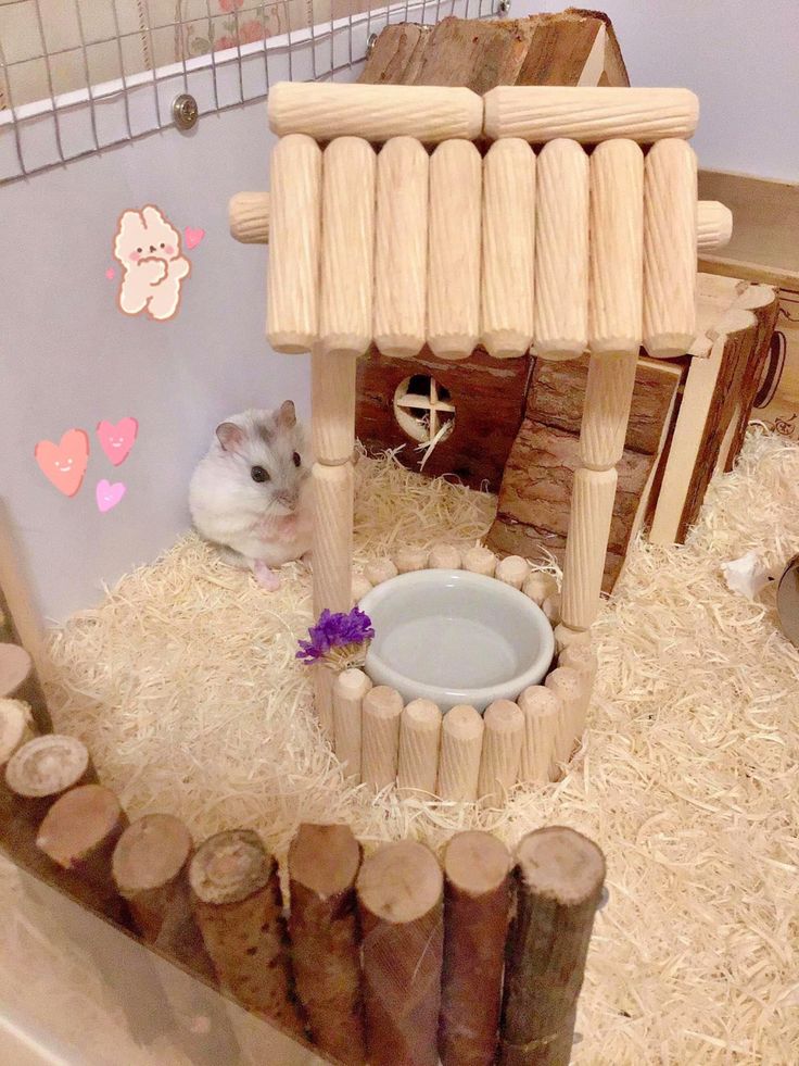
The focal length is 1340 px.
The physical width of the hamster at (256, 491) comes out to 4.2 centimeters.
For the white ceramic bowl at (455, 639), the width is 5.4 centimeters.
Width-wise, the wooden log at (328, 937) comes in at 1.4 centimeters.
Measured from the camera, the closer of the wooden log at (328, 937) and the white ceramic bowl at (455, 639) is the wooden log.
